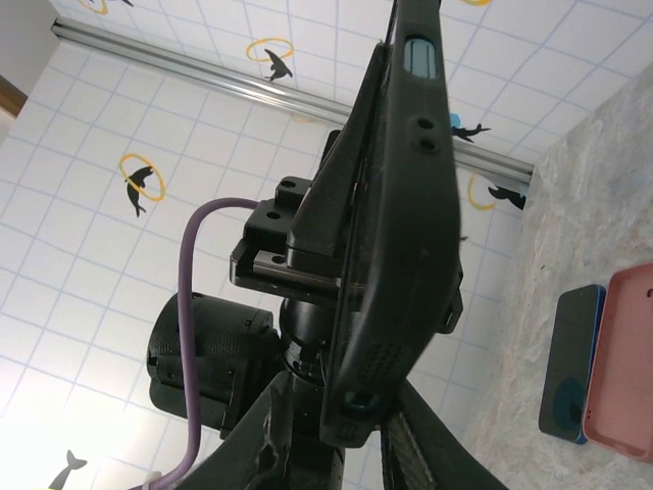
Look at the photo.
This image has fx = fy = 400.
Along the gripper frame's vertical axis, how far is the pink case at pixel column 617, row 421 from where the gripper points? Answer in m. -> Down by 0.185 m
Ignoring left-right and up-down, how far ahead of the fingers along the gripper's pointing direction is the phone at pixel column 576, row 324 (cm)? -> 25.0 cm
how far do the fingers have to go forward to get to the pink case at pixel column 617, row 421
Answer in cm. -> 15.0 cm
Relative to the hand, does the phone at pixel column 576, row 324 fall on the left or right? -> Right
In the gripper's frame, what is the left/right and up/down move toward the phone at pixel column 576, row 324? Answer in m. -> Right by 0.238 m, down by 0.167 m
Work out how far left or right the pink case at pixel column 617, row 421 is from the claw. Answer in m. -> Right by 0.220 m
